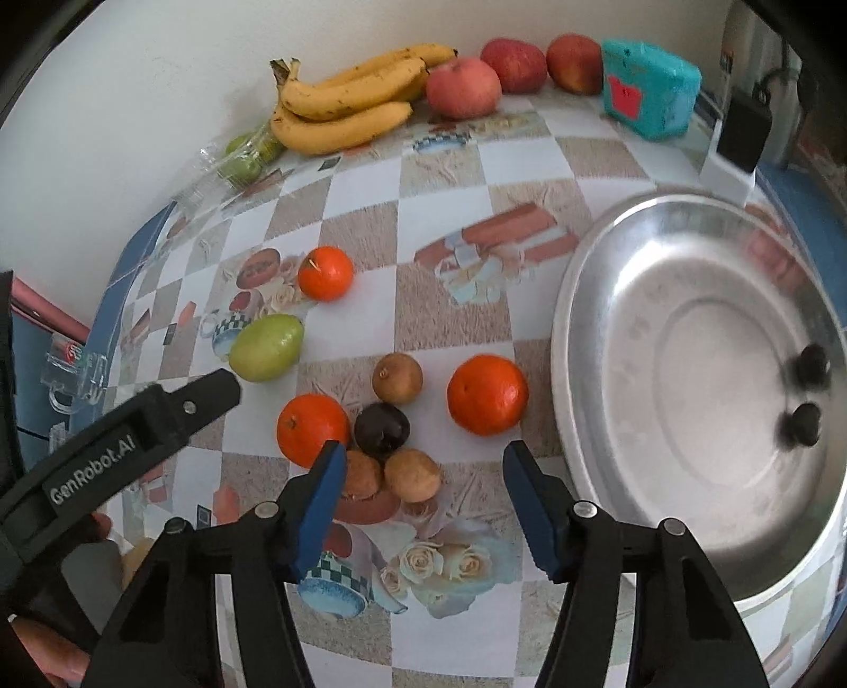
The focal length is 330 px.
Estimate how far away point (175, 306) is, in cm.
28.1
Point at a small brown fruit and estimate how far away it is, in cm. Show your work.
Location: (398, 376)
Edges: (397, 353), (397, 405)
Apparent size = 405 − 353 = 52 px
True size ≈ 2.5 cm
Distance = focal length × true size ÷ apparent size = 330 × 2.5 ÷ 52 = 15.9 cm
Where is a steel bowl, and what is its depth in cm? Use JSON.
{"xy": [689, 311], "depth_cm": 14.1}
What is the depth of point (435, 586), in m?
0.13
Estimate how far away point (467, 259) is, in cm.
19.1
